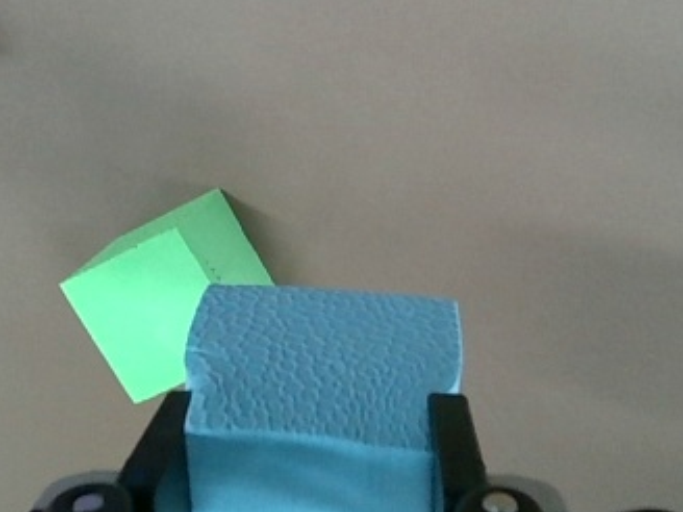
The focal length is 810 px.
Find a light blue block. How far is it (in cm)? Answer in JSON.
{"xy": [317, 371], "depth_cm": 15.7}
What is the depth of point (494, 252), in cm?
37.2
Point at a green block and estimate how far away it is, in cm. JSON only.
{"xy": [161, 300], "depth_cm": 33.3}
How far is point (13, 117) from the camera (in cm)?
38.7
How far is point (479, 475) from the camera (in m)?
0.127
